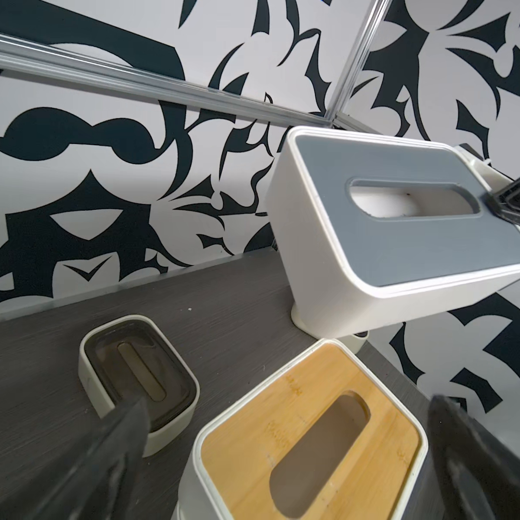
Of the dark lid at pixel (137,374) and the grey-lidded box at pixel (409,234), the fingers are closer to the grey-lidded box.
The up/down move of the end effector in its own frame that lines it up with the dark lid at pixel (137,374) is 27.7 cm down.
